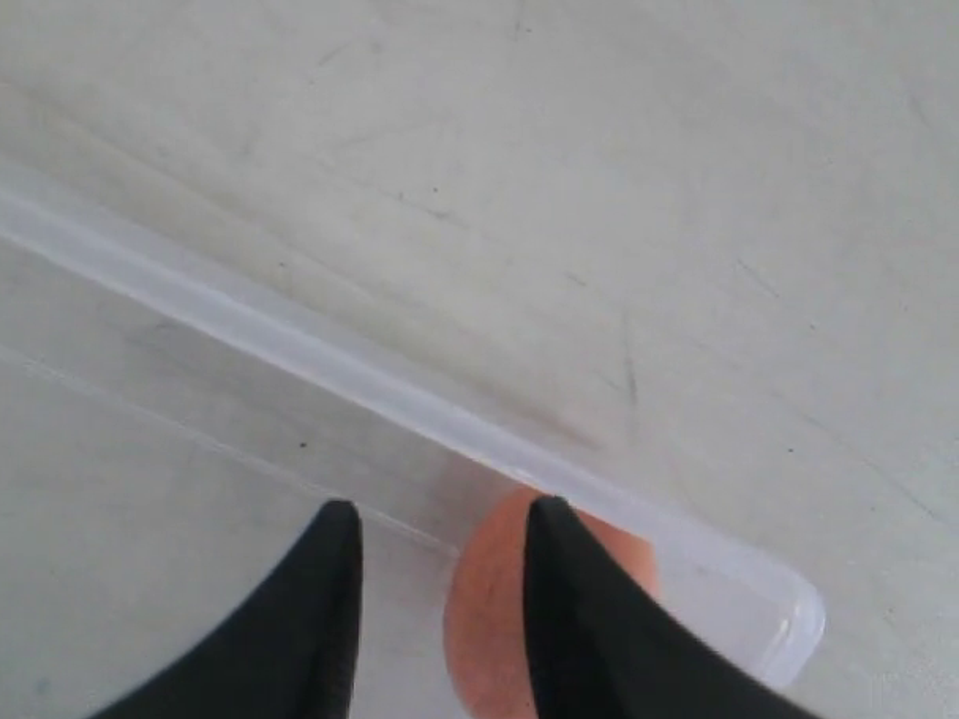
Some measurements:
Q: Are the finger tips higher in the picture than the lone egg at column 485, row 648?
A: Yes.
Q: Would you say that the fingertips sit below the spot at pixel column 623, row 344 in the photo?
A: Yes.
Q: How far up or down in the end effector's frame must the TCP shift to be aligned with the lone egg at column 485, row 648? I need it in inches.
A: Shift 1.6 in down.
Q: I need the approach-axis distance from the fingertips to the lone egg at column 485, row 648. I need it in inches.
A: 1.0 in in the pointing direction.
